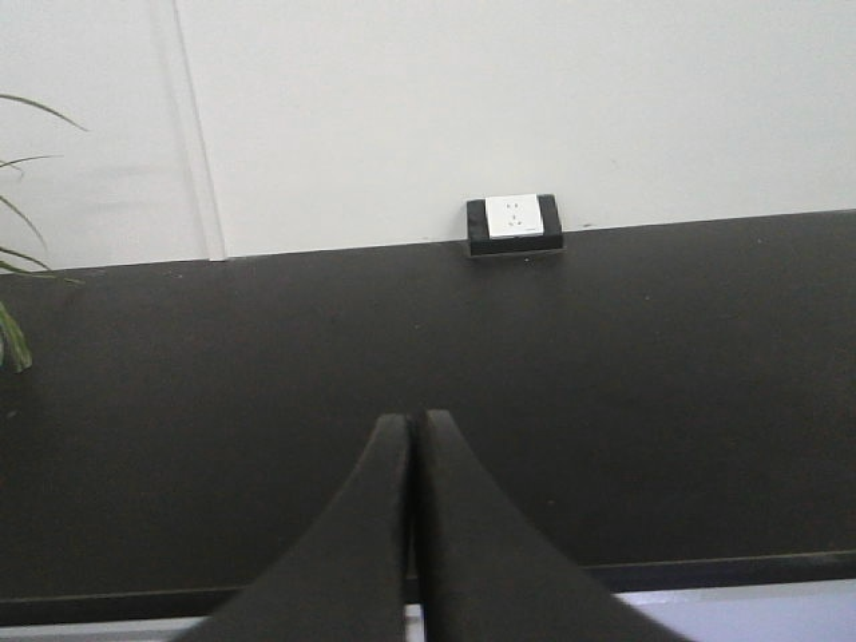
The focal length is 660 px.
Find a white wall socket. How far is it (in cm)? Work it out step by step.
Location: (512, 214)
Edge pixels: (487, 218), (541, 214)
Span in pixels = sqrt((541 - 487)**2 + (218 - 214)**2) = 54 px
Actual span ~ 8.5 cm
Depth = focal length * actual span / span in pixels = 660 * 8.5 / 54 = 103.9 cm
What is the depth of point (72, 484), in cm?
56.8
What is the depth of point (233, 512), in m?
0.516
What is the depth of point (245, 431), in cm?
62.3
